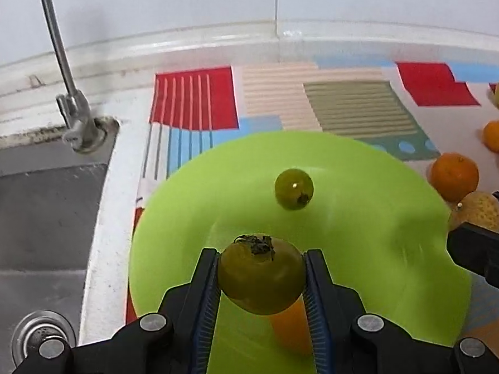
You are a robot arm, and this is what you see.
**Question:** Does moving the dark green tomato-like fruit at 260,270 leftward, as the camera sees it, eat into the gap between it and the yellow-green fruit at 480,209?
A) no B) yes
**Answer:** A

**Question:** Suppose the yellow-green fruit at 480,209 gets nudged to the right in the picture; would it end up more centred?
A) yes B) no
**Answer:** B

